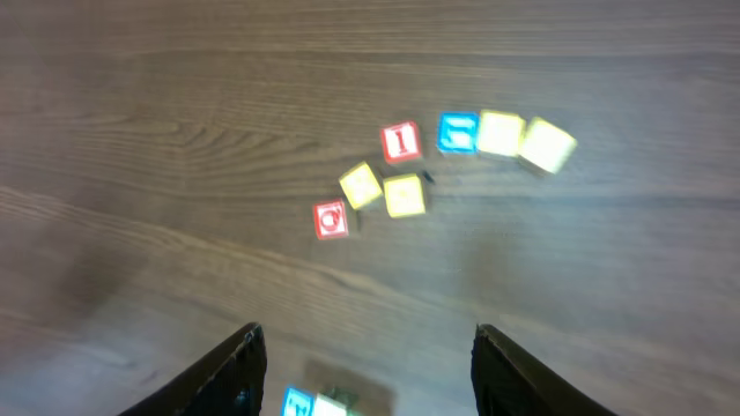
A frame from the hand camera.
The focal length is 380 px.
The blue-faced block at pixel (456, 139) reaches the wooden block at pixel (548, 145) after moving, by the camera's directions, 6.2 cm right, 0.8 cm down and 2.2 cm back.
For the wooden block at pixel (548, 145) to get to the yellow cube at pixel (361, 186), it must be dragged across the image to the left.
